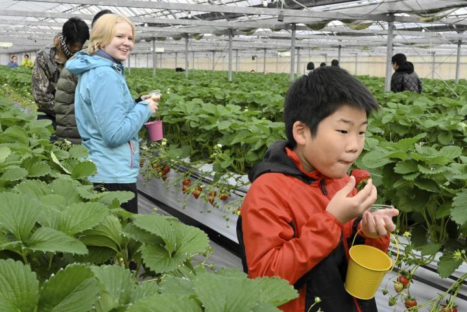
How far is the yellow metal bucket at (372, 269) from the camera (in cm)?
147.5
